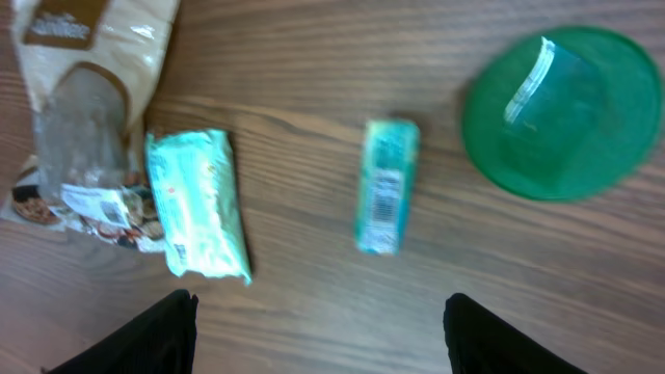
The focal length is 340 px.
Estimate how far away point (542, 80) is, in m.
0.124
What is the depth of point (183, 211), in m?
0.266
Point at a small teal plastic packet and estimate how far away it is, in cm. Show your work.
Pixel: (393, 134)
Endpoints: (378, 254), (394, 120)
Apparent size = √((394 - 378)² + (254 - 120)²) = 135 px
Actual size ≈ 7.4 cm
Distance = focal length × actual size / apparent size = 340 × 7.4 / 135 = 18.6 cm
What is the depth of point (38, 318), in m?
0.402
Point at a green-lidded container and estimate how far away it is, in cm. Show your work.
Pixel: (562, 118)
Endpoints: (562, 28), (562, 199)
Apparent size = 199 - 28 = 171 px
Actual size ≈ 6.3 cm
Distance = focal length × actual size / apparent size = 340 × 6.3 / 171 = 12.5 cm
